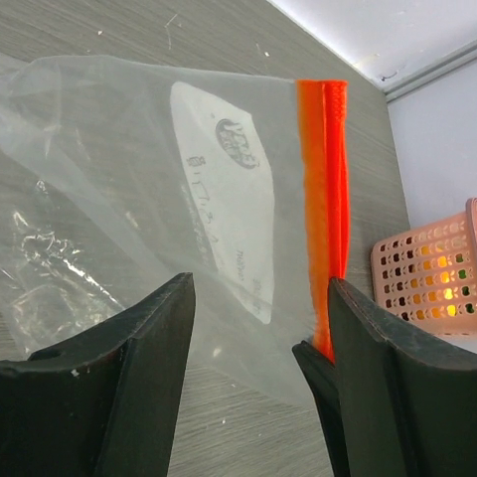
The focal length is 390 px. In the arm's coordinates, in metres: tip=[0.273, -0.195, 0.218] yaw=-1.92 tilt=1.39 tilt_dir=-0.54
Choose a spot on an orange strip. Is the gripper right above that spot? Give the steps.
Orange strip: pixel (323, 221)
Where the gripper would land: (58, 341)
Gap right in the image ≈ 0.005 m
Gap up in the image ≈ 0.020 m
Image right, in the arm's axes = (cos(yaw), sin(yaw)) = (cos(-1.92), sin(-1.92)) = (-0.342, -0.940)
Image up, in the arm's axes = (-sin(yaw), cos(yaw)) = (0.940, -0.342)
Move = gap right × image right + gap up × image up = 0.005 × (-0.342, -0.940) + 0.020 × (0.940, -0.342) = (0.017, -0.012) m
Target = tip + move = (0.273, -0.195) + (0.017, -0.012) = (0.290, -0.207) m
Distance to move = √(0.017² + (-0.012)²) = 0.021 m
Lined up (within 0.02 m)? 0.021 ≥ 0.02, so no
